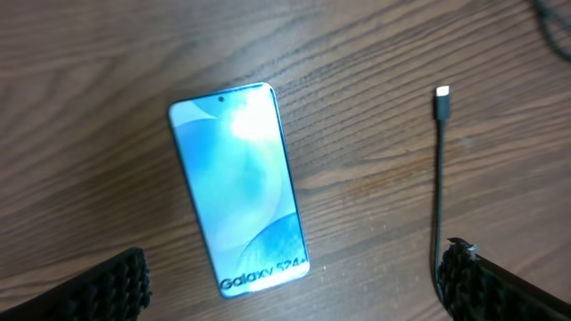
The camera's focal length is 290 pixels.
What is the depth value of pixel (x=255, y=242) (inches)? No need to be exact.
9in.
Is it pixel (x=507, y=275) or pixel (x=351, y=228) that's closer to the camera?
Pixel (x=507, y=275).
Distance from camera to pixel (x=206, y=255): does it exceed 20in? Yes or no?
No.
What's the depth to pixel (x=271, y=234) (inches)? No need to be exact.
9in.
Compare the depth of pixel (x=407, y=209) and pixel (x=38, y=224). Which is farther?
Pixel (x=407, y=209).
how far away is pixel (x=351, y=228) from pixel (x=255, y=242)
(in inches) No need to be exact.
3in.
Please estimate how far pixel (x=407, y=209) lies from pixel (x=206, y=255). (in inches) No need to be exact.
7in.
